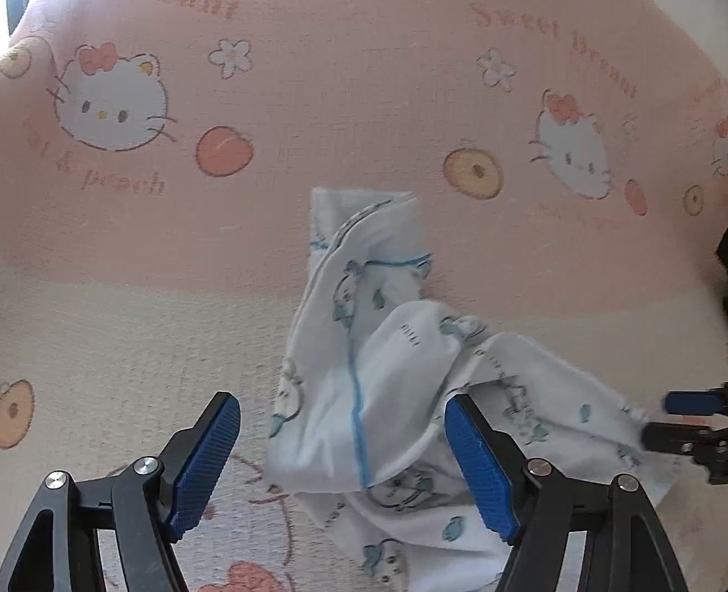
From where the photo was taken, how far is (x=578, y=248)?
313 mm

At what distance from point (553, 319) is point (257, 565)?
0.273m

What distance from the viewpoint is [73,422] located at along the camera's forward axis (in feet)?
0.491

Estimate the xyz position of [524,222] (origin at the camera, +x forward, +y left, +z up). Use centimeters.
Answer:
(32.0, -16.6, 7.6)

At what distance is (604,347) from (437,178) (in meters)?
0.228

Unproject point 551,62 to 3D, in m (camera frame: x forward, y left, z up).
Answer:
(0.312, -0.245, 0.298)

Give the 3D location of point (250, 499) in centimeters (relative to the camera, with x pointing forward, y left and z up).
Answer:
(14.5, 5.7, -10.4)

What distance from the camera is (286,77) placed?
0.311 meters

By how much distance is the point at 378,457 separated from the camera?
12.1 centimetres

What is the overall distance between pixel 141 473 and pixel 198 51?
0.419 m

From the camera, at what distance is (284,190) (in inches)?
12.11

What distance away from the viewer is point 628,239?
1.119 feet

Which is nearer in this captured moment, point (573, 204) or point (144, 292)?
point (144, 292)

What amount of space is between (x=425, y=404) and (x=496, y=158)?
304 millimetres

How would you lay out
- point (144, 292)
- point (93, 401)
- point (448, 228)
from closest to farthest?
1. point (93, 401)
2. point (144, 292)
3. point (448, 228)

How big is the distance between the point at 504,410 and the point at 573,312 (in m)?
0.152

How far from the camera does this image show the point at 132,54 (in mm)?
261

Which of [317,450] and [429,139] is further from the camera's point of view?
[429,139]

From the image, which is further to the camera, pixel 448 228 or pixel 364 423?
pixel 448 228

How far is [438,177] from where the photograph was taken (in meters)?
0.327

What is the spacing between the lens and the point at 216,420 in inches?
3.48

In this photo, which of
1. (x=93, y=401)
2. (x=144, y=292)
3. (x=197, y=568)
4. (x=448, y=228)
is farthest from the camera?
(x=448, y=228)

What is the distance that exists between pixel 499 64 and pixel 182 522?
0.461 metres
